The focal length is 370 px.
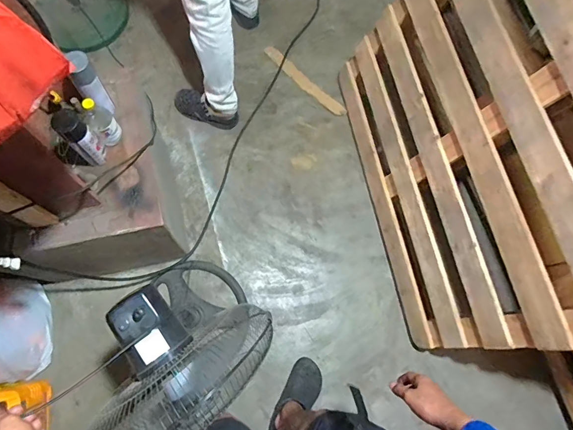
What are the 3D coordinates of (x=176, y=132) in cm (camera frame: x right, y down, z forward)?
(-47.3, -35.1, 152.4)

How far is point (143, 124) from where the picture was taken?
3.322ft

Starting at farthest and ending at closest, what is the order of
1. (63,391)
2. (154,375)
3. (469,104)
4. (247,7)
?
(247,7), (63,391), (469,104), (154,375)

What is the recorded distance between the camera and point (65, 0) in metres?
1.48

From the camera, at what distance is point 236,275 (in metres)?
1.41

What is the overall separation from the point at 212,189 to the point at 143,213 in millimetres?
552

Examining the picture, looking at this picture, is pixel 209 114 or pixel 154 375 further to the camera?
pixel 209 114

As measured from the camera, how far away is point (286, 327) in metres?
1.39

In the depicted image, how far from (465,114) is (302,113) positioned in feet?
2.30

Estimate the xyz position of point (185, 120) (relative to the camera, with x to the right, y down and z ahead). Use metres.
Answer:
(-0.439, -0.410, 1.553)

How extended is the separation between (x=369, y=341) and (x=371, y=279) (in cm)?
22.6

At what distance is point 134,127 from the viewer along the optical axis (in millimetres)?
996

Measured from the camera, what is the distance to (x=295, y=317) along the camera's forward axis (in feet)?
4.61

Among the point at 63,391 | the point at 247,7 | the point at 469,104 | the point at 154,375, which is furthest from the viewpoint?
the point at 247,7

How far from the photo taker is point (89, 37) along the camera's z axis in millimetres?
1472

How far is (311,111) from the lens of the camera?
164.4cm

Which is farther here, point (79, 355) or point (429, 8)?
point (79, 355)

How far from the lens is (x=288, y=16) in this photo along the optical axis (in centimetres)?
173.8

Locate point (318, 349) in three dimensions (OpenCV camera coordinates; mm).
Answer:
(110, 491, 1388)

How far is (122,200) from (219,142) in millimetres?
683

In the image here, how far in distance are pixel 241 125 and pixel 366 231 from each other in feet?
2.26

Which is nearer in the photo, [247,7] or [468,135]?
[468,135]

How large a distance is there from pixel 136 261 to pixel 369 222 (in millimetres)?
908
